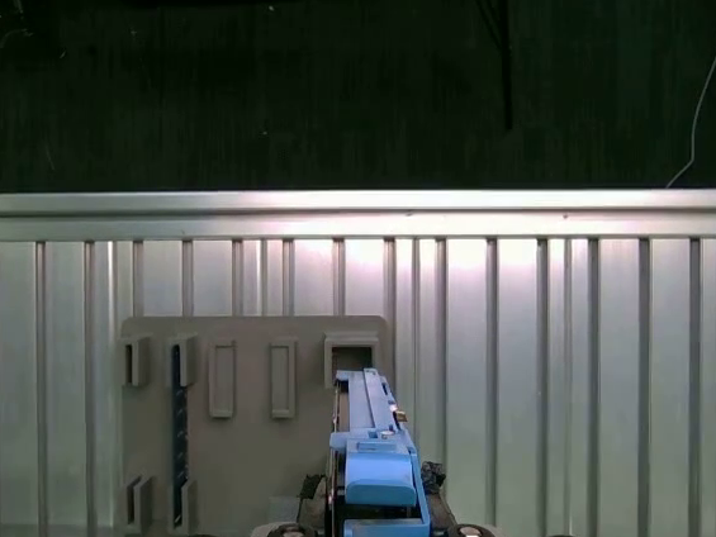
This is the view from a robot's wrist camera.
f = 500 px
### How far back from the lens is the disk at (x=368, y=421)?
About 0.181 metres

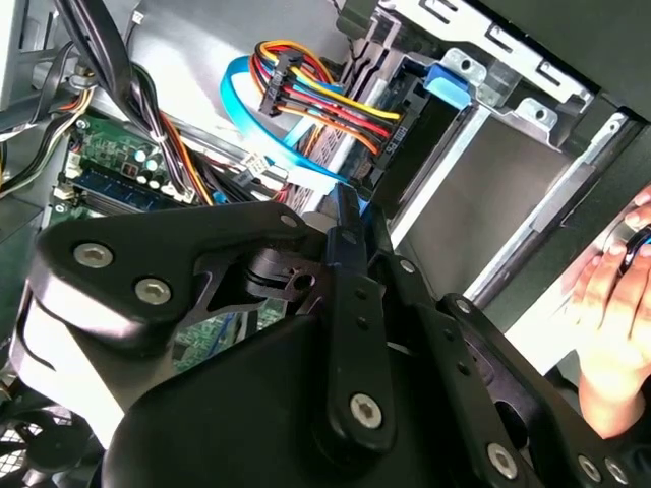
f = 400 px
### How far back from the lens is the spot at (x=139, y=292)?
About 0.069 metres

